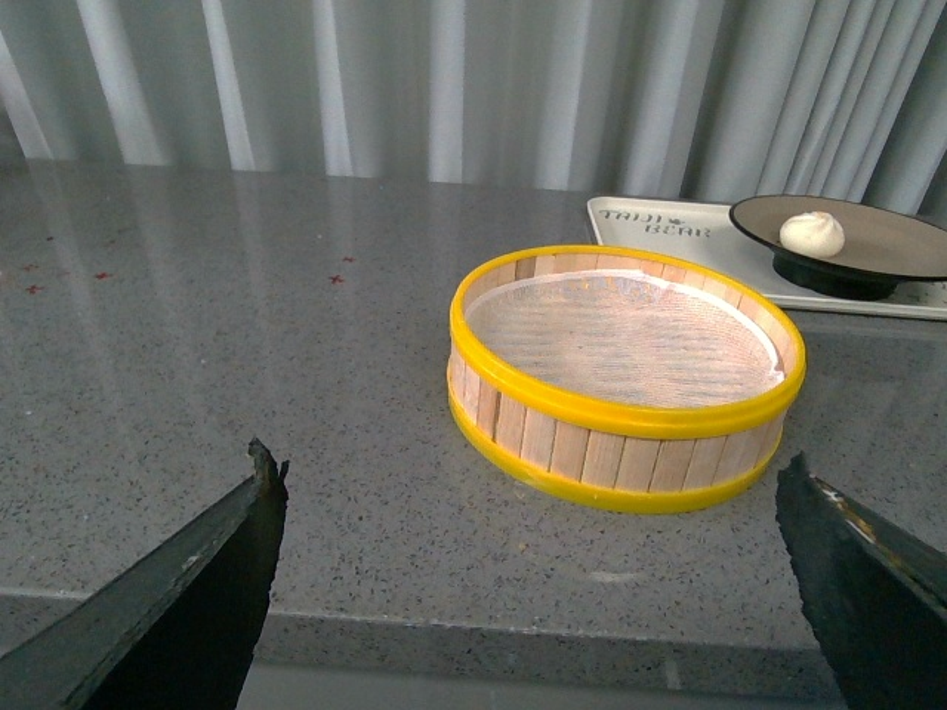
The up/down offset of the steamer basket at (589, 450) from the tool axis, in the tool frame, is 0.119 metres down.
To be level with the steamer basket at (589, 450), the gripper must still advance 0.161 metres.
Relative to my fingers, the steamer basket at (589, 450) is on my right.
